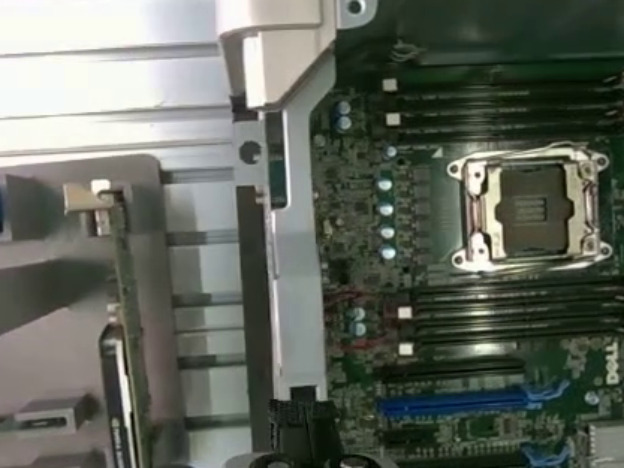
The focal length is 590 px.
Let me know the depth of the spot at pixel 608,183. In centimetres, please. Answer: 37.8 cm.
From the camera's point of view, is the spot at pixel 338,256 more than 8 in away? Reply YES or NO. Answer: YES.
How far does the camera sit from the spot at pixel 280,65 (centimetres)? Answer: 21.2 cm.
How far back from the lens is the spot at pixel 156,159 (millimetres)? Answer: 367 mm.
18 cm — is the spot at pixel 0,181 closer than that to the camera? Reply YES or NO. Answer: NO.
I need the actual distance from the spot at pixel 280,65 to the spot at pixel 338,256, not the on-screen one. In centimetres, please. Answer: 17.1 cm.
